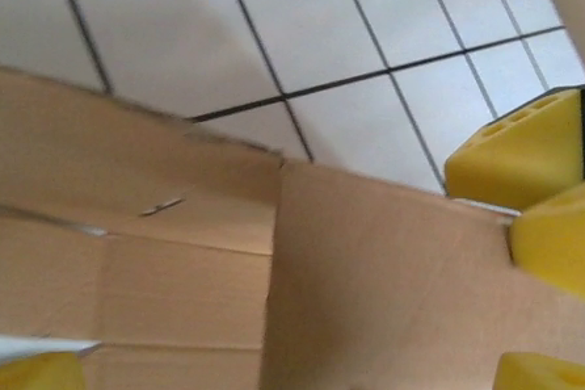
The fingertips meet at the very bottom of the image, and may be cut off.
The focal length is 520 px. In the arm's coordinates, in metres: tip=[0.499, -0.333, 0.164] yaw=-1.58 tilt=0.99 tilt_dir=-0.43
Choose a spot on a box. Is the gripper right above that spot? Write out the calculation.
Box: at (143, 230)
Going straight down, the gripper lands at: (267, 379)
Offset right in the picture ≈ 0.010 m (measured in the arm's xy plane; from this camera angle, the point appears left of the landing spot)
Offset up in the picture ≈ 0.069 m
Picture right, in the arm's axes = (cos(yaw), sin(yaw)) = (cos(-1.58), sin(-1.58)) = (-0.009, -1.000)
Picture up, in the arm's axes = (-sin(yaw), cos(yaw)) = (1.000, -0.009)
Move = offset right × picture right + offset up × picture up = 0.010 × (-0.009, -1.000) + 0.069 × (1.000, -0.009) = (0.069, -0.011) m
Target = tip + move = (0.499, -0.333) + (0.069, -0.011) = (0.568, -0.344) m
Length of the move = √(0.069² + (-0.011)²) = 0.070 m
Lined up (within 0.02 m)? 0.070 ≥ 0.02, so no
